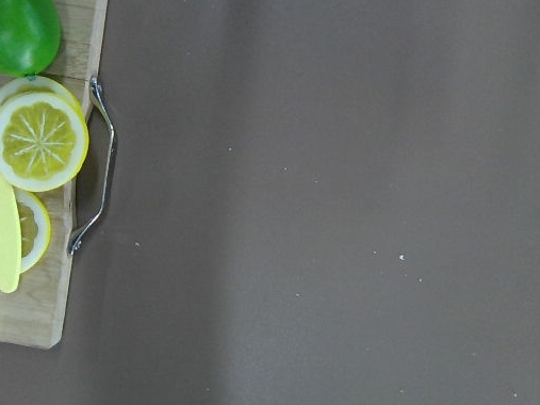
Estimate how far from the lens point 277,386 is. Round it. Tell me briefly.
Looks like 34cm.
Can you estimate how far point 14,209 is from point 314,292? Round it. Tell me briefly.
~20cm
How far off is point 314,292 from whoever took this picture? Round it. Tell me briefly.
The depth is 34cm.
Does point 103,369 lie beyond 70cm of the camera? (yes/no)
No.
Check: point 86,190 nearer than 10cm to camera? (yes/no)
No.
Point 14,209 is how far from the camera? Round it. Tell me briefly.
I'd estimate 31cm.
